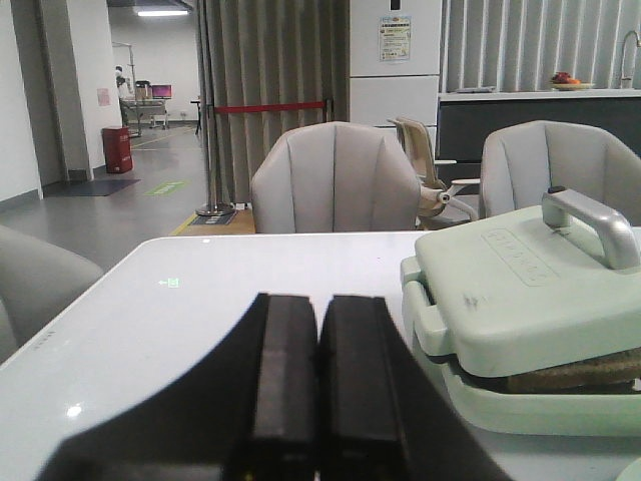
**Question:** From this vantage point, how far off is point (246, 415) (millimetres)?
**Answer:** 77 mm

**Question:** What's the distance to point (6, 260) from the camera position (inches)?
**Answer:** 27.4 in

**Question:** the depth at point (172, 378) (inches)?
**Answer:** 19.5 in

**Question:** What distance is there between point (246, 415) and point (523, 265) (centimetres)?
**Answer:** 40.2 cm

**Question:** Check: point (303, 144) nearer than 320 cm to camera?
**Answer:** yes

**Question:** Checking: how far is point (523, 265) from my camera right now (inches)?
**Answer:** 17.0 in

